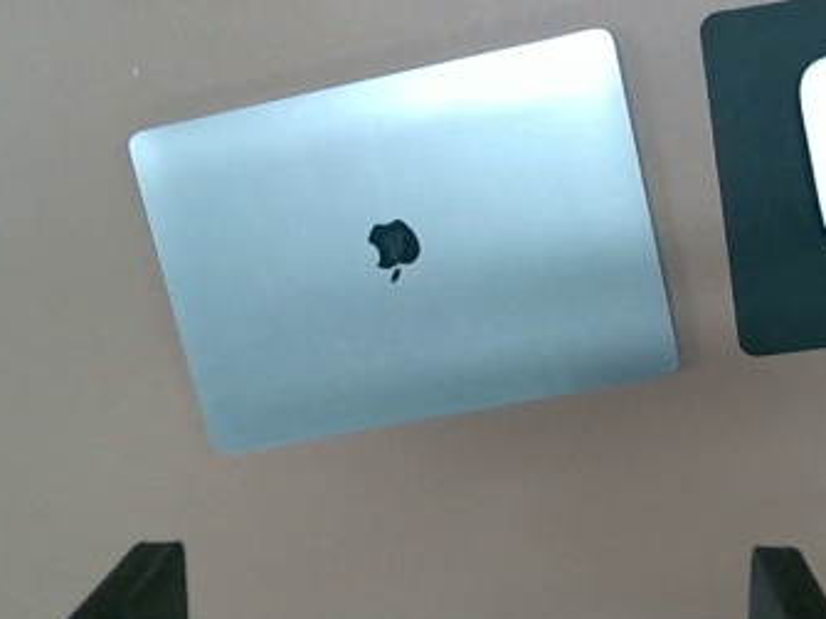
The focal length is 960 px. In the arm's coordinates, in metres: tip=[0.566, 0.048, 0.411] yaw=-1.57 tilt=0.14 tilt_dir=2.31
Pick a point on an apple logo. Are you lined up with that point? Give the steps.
Apple logo: pixel (393, 247)
Spot straight below the gripper: (584, 188)
Offset right in the image: about -0.115 m
Offset up in the image: about -0.036 m
Image right, in the arm's axes = (cos(yaw), sin(yaw)) = (cos(-1.57), sin(-1.57)) = (0.001, -1.000)
Image up, in the arm's axes = (-sin(yaw), cos(yaw)) = (1.000, 0.001)
Move = offset right * image right + offset up * image up = -0.115 * (0.001, -1.000) + (-0.036) * (1.000, 0.001) = (-0.036, 0.115) m
Goal = tip + move = (0.566, 0.048) + (-0.036, 0.115) = (0.530, 0.163) m
Length of the move = sqrt((-0.036)^2 + 0.115^2) = 0.121 m
Lined up (within 0.02 m)? 0.121 >= 0.02, so no
